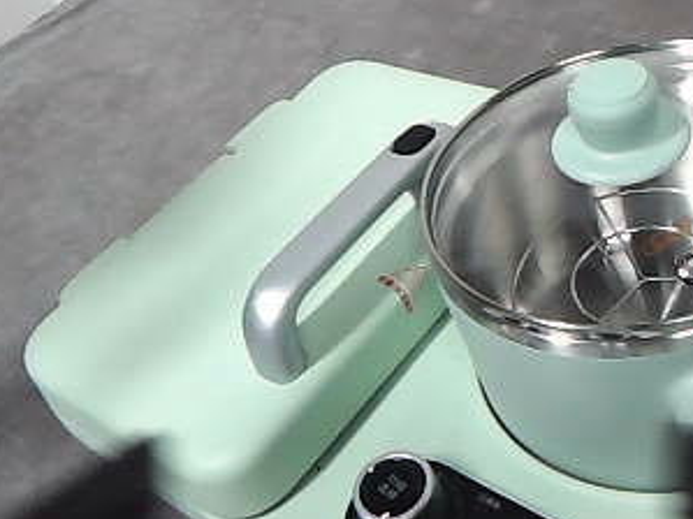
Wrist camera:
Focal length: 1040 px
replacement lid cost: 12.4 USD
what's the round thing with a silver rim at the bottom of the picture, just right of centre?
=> A control knob
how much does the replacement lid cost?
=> 12.4 USD
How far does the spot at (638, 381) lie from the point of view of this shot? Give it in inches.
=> Close to 13.4in.
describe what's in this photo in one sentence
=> A mint-green kitchen appliance with a silver handle sits on a grey surface, with a glass-lidded pot beside the handle.
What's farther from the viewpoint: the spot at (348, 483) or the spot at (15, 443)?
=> My answer is the spot at (15, 443).
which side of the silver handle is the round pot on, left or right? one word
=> Right
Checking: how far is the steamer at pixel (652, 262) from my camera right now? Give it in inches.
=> The depth is 15.2in.
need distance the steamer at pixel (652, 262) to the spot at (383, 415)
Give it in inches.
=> It comes to 5.3in.
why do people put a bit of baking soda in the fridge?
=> It helps absorb unpleasant smells.
